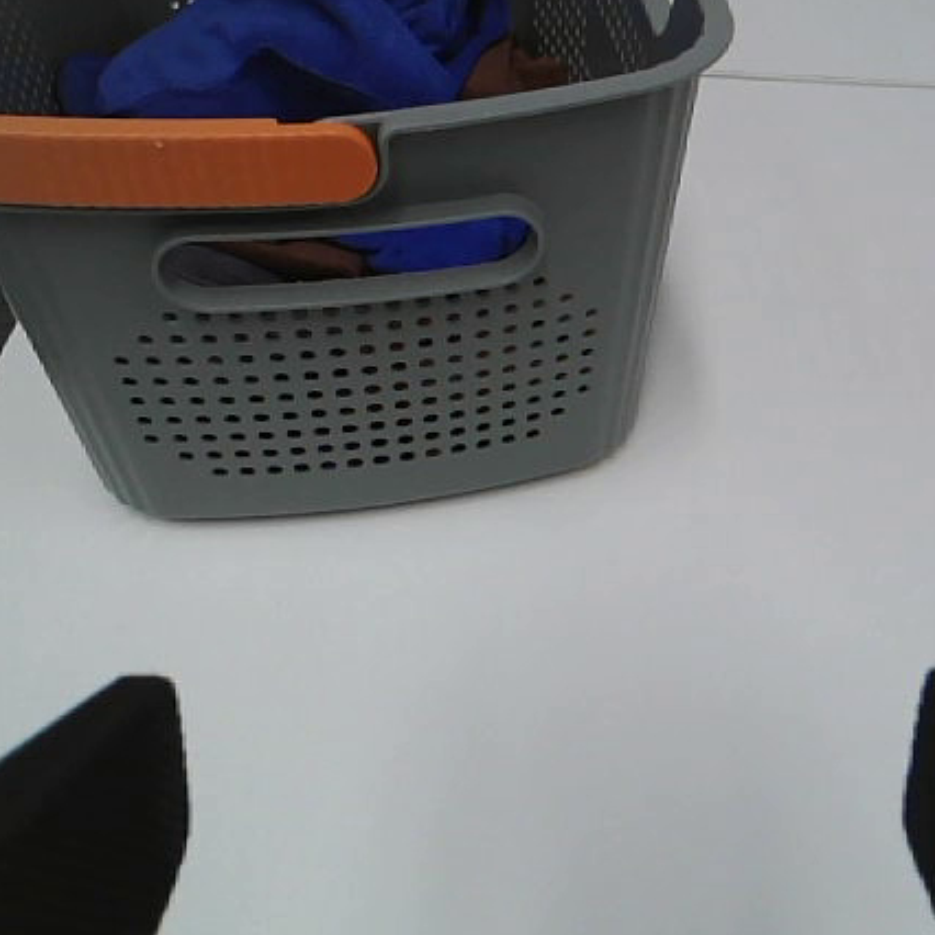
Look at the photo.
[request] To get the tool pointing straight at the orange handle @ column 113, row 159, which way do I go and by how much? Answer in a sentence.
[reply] Move the gripper 0.115 m to the left and 0.045 m up.
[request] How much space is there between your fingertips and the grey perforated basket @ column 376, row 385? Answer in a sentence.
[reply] The grey perforated basket @ column 376, row 385 is 0.286 m away.
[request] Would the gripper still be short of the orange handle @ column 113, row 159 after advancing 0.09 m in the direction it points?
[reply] Yes.
